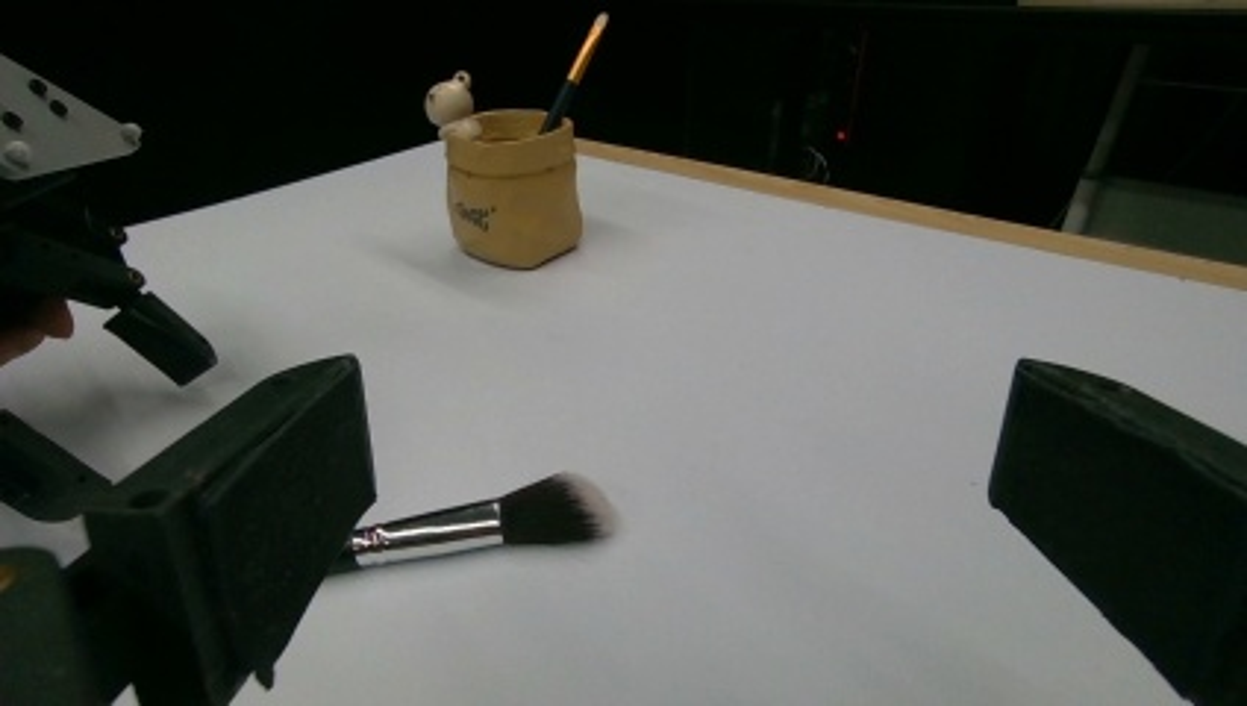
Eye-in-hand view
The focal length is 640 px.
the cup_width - 7.5 cm
